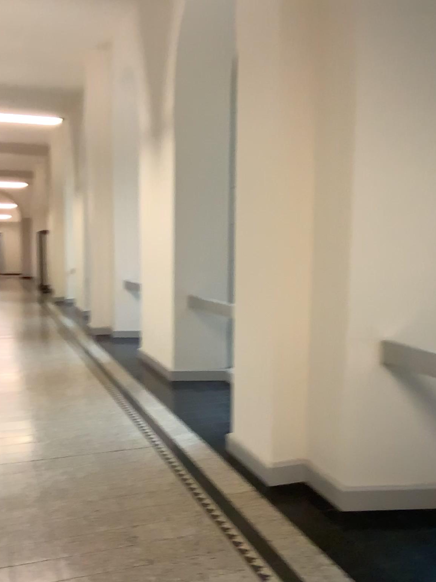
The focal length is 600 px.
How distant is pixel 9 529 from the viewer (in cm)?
304

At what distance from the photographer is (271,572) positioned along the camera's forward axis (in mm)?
2642

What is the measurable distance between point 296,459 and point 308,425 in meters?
0.22

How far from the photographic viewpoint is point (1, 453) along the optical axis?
4.12 metres

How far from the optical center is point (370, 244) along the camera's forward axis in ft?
10.6

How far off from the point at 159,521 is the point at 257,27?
9.82ft

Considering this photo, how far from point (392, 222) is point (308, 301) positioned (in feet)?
2.32

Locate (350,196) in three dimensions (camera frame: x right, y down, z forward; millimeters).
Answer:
(721, -510, 3262)

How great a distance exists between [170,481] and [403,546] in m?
1.46

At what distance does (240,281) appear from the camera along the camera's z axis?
4136 millimetres

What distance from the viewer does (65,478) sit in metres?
3.70

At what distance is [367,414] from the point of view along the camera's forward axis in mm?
3302

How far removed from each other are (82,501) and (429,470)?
6.49ft

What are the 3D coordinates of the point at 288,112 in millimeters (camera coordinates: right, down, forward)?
(413, -1042, 3527)

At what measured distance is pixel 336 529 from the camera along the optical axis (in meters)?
3.05

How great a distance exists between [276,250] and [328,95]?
0.94 m

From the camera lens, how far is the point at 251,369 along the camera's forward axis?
3905 mm

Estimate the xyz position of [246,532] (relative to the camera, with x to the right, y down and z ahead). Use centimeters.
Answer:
(14, 123, 301)
